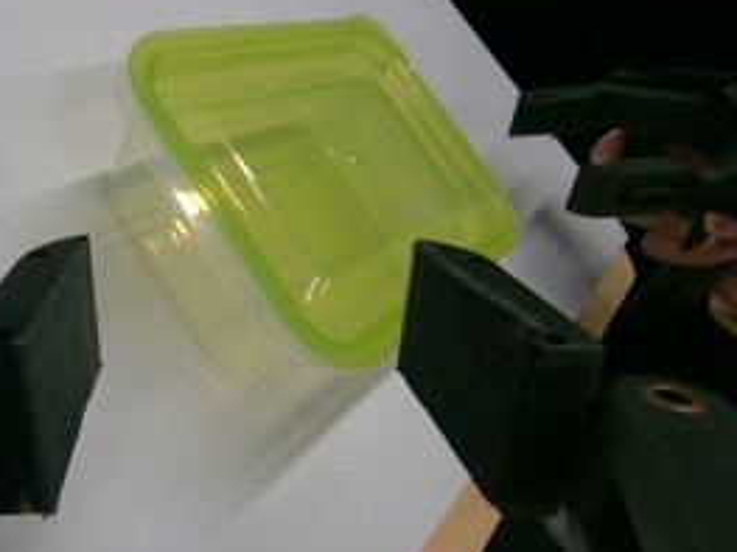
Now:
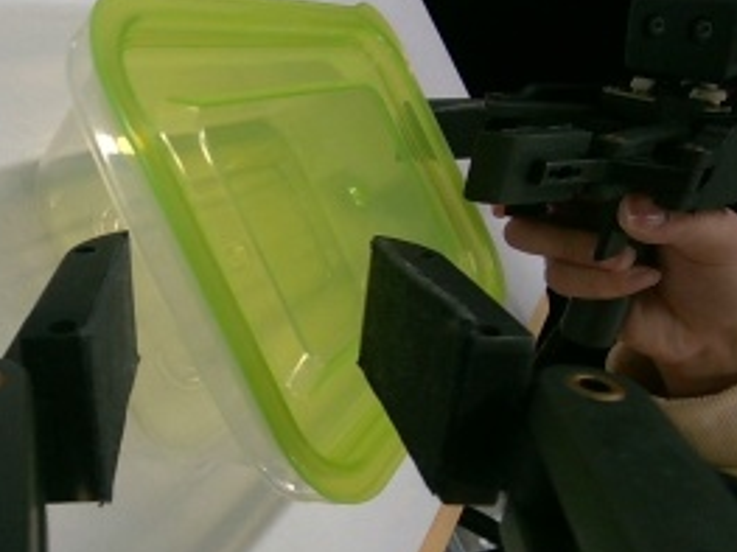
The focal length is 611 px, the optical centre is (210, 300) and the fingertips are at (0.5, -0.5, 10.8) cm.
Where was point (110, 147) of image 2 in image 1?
[156, 153]
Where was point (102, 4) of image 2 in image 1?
[134, 51]
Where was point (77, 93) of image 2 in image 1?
[127, 119]
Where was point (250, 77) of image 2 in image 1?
[260, 87]
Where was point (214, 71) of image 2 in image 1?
[231, 83]
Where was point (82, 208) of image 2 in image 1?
[146, 202]
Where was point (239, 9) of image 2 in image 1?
[241, 39]
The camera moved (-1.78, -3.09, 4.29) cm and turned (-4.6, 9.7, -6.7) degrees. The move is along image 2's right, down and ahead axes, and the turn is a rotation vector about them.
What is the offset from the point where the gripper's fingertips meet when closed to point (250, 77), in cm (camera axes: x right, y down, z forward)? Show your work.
Match in image 1: (260, 87)
Lens distortion: small
Corrected for the turn = (260, 87) rotated by (4.6, -9.7, 6.7) degrees = (185, 33)
Disparity in x = 185 - 250 = -65 px
Pixels from centre = 185 - 210 = -25 px
Depth = (focal length · move right - pixels from centre · move ahead) / disparity = (611 · (-1.78) - (-25) · 4.29) / (-65) = (-1087.58 - (-107.25)) / (-65) = -980.33 / (-65) = 15.1 cm
Right of the camera = (x - centre x) · depth / focal length = (250 - 210) · 15.1 / 611 = 1.0 cm
Down from the camera = (y - centre y) · depth / focal length = (77 - 300) · 15.1 / 611 = -5.5 cm
From the fingertips = (right, down, depth) - fingertips = (1.0, -5.5, 15.1) - (0.5, -0.5, 10.8) = (0.5, -5.0, 4.3) cm
Between the fingers? no
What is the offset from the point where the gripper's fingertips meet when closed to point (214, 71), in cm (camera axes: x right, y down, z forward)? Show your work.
Match in image 1: (231, 83)
Lens distortion: small
Corrected for the turn = (231, 83) rotated by (4.6, -9.7, 6.7) degrees = (155, 23)
Disparity in x = 155 - 214 = -59 px
Pixels from centre = 155 - 210 = -55 px
Depth = (focal length · move right - pixels from centre · move ahead) / disparity = (611 · (-1.78) - (-55) · 4.29) / (-59) = (-1087.58 - (-235.95)) / (-59) = -851.63 / (-59) = 14.4 cm
Right of the camera = (x - centre x) · depth / focal length = (214 - 210) · 14.4 / 611 = 0.1 cm
Down from the camera = (y - centre y) · depth / focal length = (71 - 300) · 14.4 / 611 = -5.4 cm
From the fingertips = (right, down, depth) - fingertips = (0.1, -5.4, 14.4) - (0.5, -0.5, 10.8) = (-0.4, -4.9, 3.6) cm
Between the fingers? no
